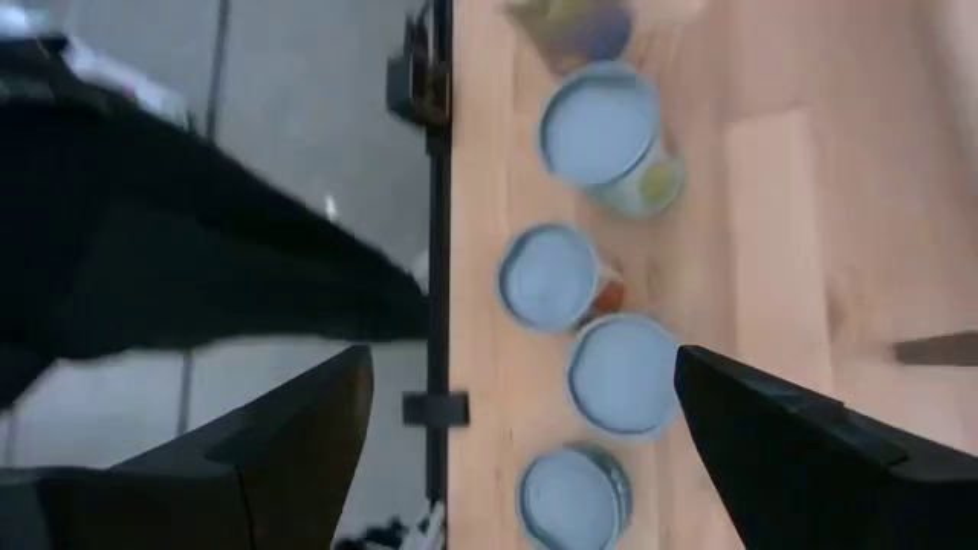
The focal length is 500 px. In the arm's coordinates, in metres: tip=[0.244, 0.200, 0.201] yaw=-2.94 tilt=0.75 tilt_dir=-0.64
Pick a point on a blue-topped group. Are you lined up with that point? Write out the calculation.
Blue-topped group: pixel (625, 375)
Spot straight below the gripper: (691, 365)
Error right in the image ≈ -0.021 m
Error up in the image ≈ -0.005 m
Image right, in the arm's axes = (cos(yaw), sin(yaw)) = (cos(-2.94), sin(-2.94)) = (-0.980, -0.200)
Image up, in the arm's axes = (-sin(yaw), cos(yaw)) = (0.200, -0.980)
Move = error right · image right + error up · image up = -0.021 · (-0.980, -0.200) + (-0.005) · (0.200, -0.980) = (0.020, 0.009) m
Target = tip + move = (0.244, 0.200) + (0.020, 0.009) = (0.264, 0.209) m
Distance to move = √(0.020² + 0.009²) = 0.022 m
Lined up (within 0.02 m)? 0.022 ≥ 0.02, so no
